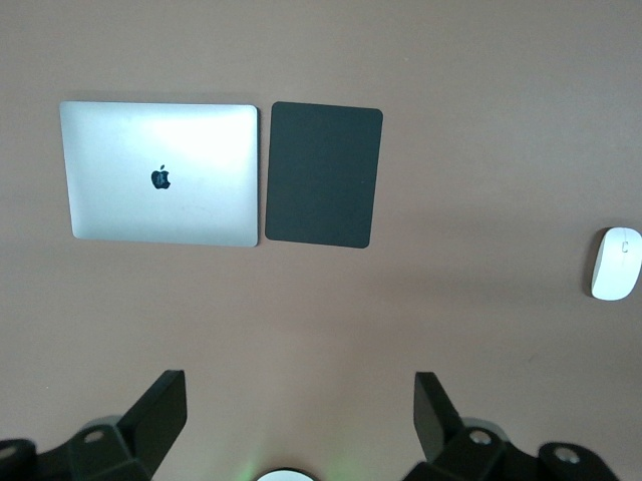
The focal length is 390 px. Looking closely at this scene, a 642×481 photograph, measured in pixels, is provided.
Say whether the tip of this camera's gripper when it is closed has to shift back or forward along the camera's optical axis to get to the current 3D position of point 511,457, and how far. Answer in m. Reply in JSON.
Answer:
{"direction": "back", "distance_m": 0.063}

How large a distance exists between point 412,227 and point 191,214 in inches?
13.55

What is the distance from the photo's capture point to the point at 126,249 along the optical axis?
0.629 meters

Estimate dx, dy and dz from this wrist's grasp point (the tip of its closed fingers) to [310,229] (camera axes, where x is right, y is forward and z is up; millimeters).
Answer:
(-11, 441, 85)

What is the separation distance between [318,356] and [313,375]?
0.120 ft

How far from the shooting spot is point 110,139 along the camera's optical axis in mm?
589

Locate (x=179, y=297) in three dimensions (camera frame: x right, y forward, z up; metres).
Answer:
(-0.240, 0.641, -0.087)

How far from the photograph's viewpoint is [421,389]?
0.138 metres

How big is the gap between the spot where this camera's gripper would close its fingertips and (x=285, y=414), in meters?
0.564

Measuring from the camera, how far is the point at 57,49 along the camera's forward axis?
571mm

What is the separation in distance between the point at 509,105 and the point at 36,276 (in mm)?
795

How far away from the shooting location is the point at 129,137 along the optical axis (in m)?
0.587

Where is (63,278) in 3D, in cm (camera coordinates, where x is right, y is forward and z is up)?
(-43.7, 64.6, -5.6)

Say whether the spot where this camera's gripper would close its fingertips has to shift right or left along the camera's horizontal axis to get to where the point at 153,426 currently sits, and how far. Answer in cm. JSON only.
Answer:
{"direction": "left", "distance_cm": 4.4}

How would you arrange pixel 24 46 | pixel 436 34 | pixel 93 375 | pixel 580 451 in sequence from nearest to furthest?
pixel 580 451, pixel 436 34, pixel 24 46, pixel 93 375

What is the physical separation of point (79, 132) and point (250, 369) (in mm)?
463

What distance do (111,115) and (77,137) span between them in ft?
0.219

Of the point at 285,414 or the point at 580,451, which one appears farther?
the point at 285,414

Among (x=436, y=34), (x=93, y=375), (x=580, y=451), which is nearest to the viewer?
(x=580, y=451)

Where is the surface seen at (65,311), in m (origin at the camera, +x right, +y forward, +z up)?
(-0.442, 0.659, -0.113)

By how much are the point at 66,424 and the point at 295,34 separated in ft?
2.549

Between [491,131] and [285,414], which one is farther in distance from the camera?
[285,414]

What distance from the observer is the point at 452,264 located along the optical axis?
60.3 centimetres

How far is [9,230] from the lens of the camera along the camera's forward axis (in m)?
0.634

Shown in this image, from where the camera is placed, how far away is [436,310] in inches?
24.41

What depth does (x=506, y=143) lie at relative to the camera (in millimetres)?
562

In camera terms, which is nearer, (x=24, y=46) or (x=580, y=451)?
(x=580, y=451)
